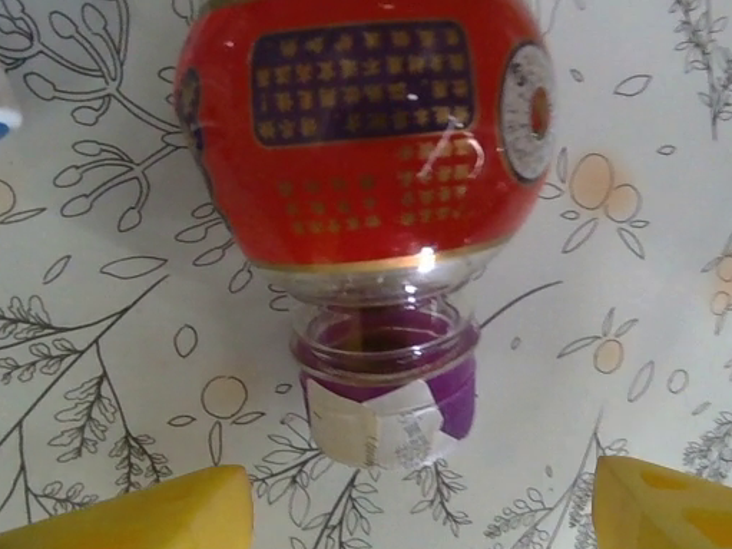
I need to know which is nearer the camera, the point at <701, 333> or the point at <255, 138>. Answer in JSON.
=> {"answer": "point at <255, 138>"}
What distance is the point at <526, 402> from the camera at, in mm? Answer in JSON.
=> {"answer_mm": 129}
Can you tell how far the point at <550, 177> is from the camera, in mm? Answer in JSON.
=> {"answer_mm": 124}
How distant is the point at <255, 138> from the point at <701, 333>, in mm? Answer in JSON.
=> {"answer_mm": 125}
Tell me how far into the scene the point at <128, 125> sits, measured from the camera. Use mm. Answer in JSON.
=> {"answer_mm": 107}
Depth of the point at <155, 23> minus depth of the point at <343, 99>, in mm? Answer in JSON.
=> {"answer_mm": 43}
